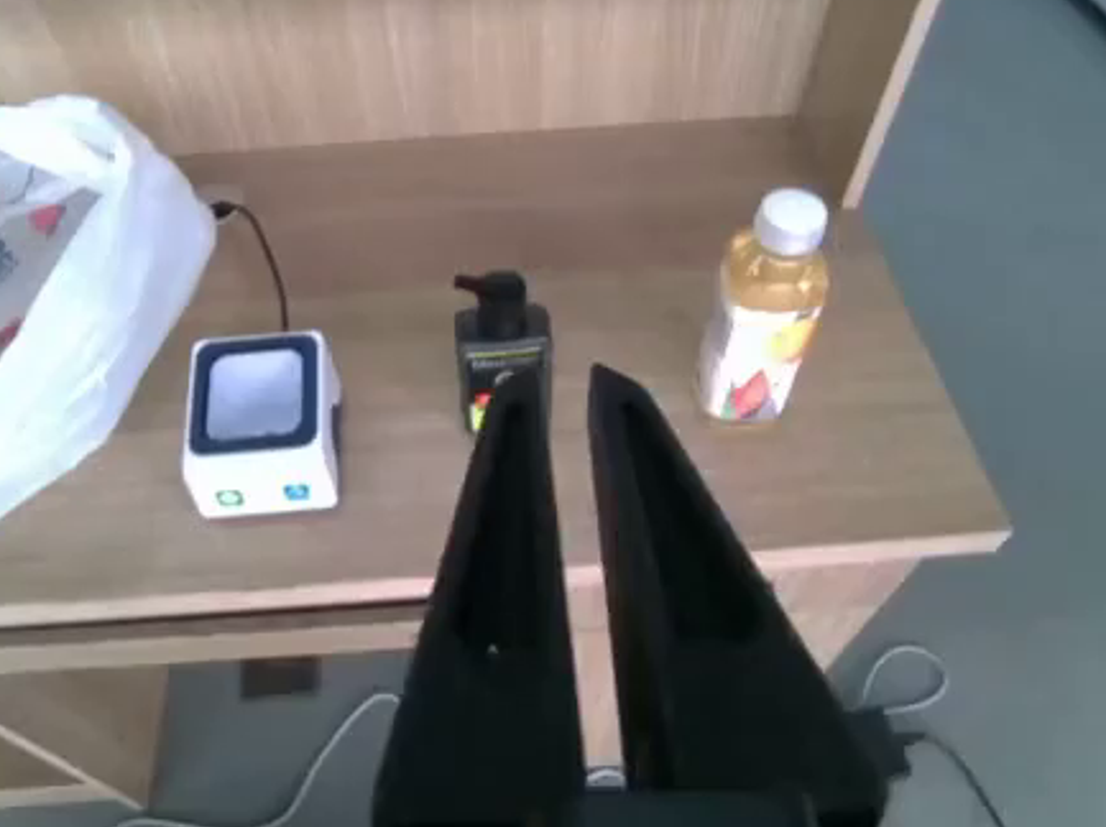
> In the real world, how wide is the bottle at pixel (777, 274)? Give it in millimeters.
60
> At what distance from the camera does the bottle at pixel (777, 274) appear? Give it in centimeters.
49.9
